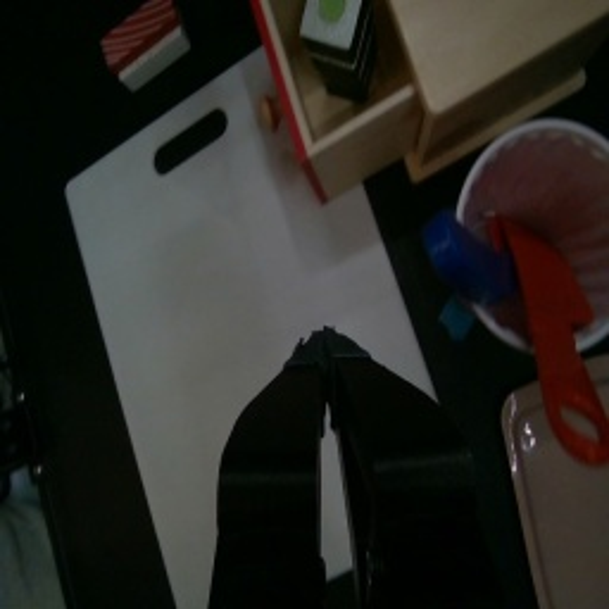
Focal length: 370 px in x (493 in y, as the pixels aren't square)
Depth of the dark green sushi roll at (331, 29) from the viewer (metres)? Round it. ~0.25 metres
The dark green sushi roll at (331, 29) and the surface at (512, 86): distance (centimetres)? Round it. ~12 centimetres
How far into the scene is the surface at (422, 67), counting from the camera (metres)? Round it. ~0.22 metres
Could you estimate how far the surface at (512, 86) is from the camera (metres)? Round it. ~0.24 metres
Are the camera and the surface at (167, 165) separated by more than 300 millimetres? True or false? True
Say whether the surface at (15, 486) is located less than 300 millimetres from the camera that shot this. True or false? False
